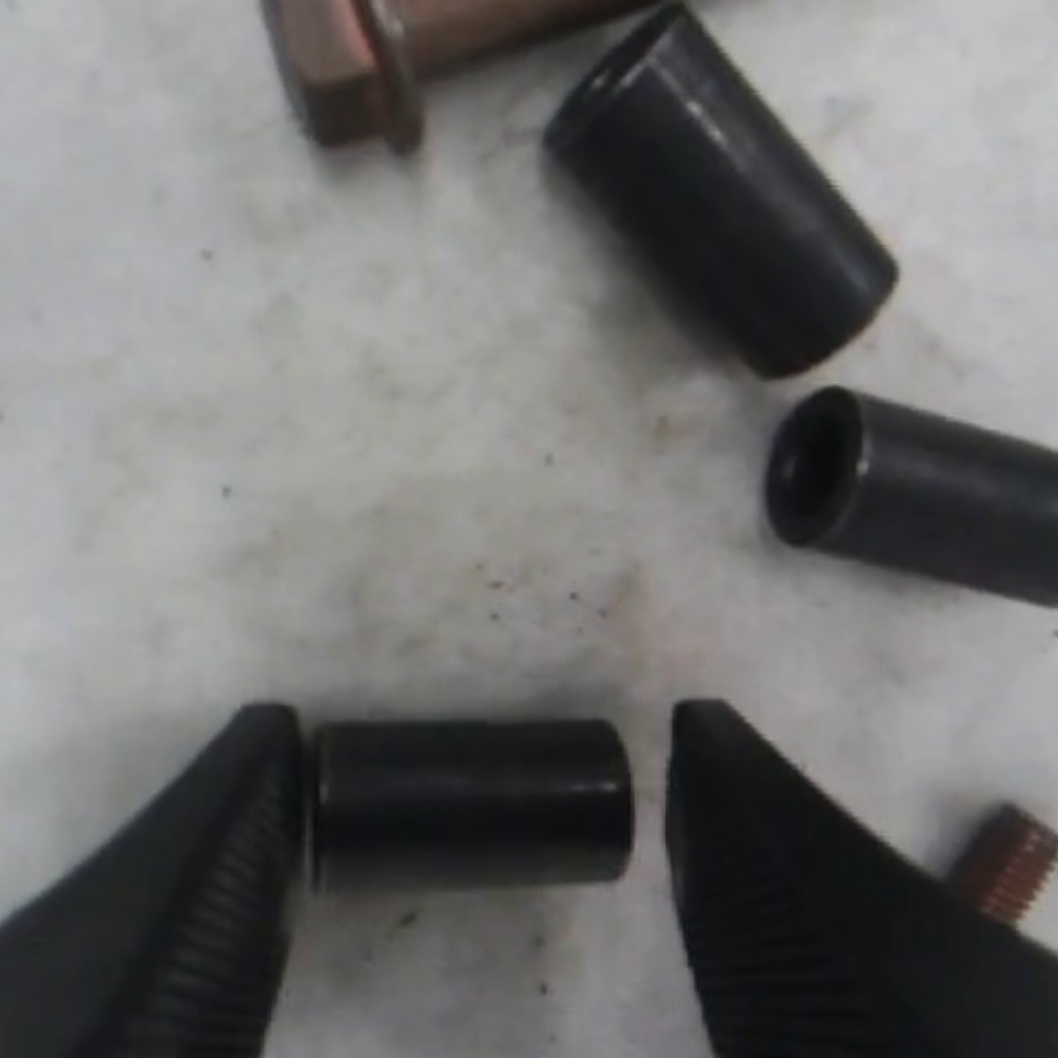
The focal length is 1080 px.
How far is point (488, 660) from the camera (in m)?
0.128
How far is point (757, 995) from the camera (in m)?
0.091
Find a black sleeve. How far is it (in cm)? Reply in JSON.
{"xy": [470, 805], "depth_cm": 11.6}
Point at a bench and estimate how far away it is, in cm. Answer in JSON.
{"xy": [49, 331], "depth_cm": 10.8}
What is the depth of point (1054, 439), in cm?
13.4
